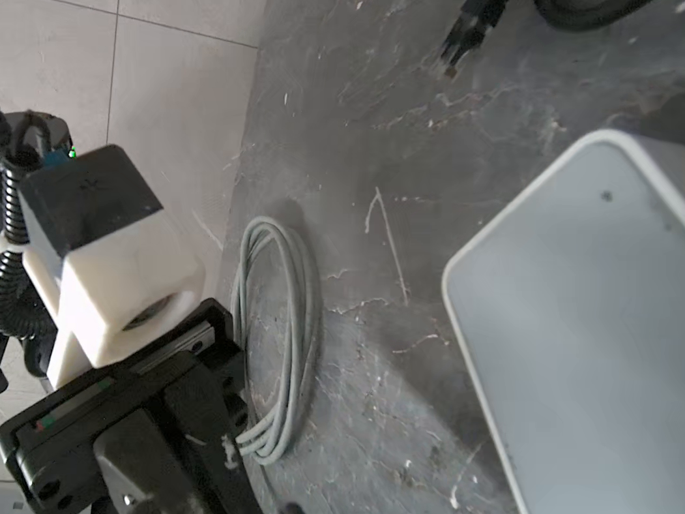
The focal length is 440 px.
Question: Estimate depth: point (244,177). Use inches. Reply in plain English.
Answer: 21 inches.

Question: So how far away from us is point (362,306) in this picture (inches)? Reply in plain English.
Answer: About 10 inches.

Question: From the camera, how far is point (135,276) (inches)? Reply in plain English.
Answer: Somewhere near 4 inches.

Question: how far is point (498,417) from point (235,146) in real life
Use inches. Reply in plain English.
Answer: Approximately 22 inches.

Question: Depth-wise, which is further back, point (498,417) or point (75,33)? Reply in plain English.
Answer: Point (75,33) is further away.

